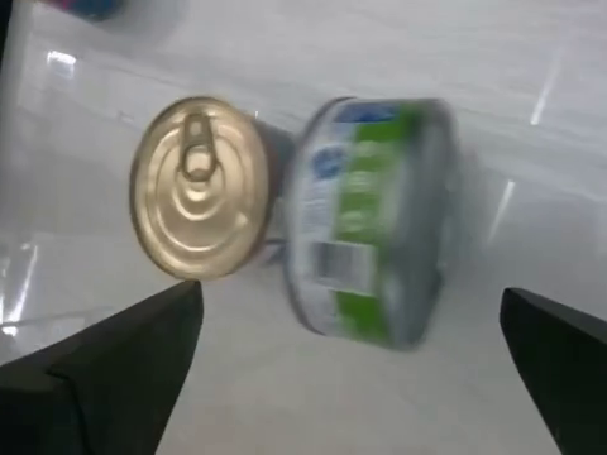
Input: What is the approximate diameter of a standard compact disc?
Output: About 12 centimetres
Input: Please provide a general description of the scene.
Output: Two cans lie close together on a pale, glossy surface, one showing a gold end with a ring pull and the other a label with green, white and blue areas. Dark gripper fingers enter from the lower left and right. A small part of another colourful object is visible at the upper left edge.
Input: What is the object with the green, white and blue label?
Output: A short, wide can
Input: Depth of point [428, 426] from the viewer? In cm, please. Digits only.
Output: 18.1
Input: How long would a straight line from point [517, 41] to the green-labelled tin seen at [369, 224] be? In cm, please. Digits only.
Output: 11.2
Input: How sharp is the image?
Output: The image is rather blurry, and the printing on the label cannot be read clearly.
Input: Please compare the green-labelled tin seen at [369, 224] and point [258, 202] and say which is nearer to the camera.
Output: green-labelled tin seen at [369, 224]
